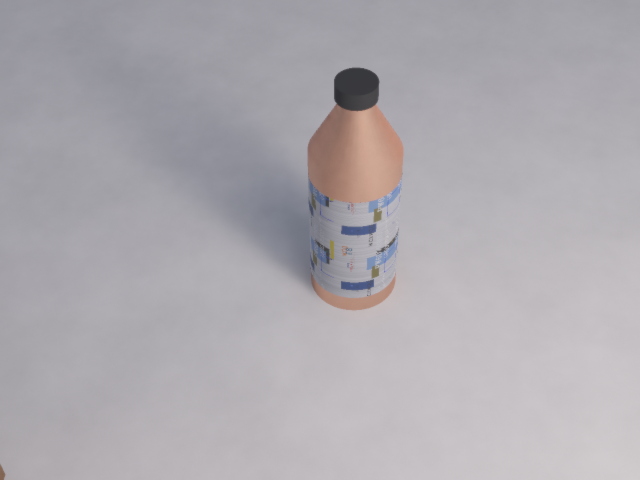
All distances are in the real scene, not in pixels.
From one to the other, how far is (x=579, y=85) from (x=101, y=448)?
0.567 m

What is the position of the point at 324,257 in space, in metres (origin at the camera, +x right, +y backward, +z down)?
(0.003, -0.751, 0.013)

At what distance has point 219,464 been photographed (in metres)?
0.691

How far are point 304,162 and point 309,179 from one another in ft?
0.614

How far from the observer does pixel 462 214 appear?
0.853m

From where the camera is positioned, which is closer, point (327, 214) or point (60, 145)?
point (327, 214)

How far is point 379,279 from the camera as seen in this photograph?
765 millimetres

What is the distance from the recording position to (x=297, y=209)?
2.822 feet

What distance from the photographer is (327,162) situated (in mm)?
686

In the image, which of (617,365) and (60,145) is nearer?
(617,365)

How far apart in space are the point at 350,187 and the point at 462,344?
0.160m

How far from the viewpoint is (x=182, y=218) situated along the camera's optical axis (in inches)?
33.64

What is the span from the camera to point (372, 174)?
0.683m

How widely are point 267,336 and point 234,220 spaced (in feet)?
0.421

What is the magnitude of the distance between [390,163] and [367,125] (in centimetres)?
3.4

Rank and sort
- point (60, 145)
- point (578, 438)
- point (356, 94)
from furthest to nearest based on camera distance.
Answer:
point (60, 145), point (578, 438), point (356, 94)

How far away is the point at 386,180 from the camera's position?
2.271ft

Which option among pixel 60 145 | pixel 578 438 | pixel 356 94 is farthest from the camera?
pixel 60 145

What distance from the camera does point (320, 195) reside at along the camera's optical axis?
70.8 cm

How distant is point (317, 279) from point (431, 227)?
4.80 inches

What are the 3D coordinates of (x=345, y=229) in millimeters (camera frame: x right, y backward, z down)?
(18, -718, -7)

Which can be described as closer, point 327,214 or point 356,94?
point 356,94

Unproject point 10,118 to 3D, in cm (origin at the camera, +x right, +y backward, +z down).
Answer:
(-29.1, -94.8, -11.4)
